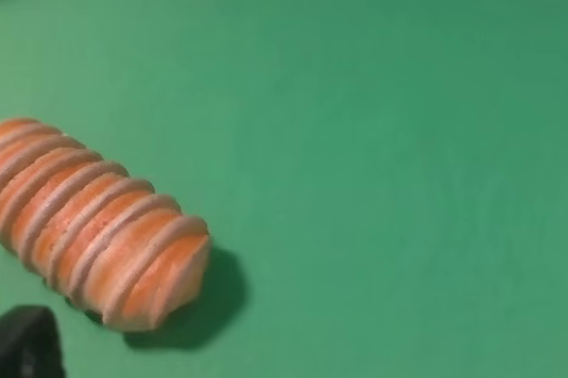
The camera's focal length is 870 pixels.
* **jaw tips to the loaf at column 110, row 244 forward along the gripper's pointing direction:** 23 cm
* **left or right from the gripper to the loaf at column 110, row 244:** Left
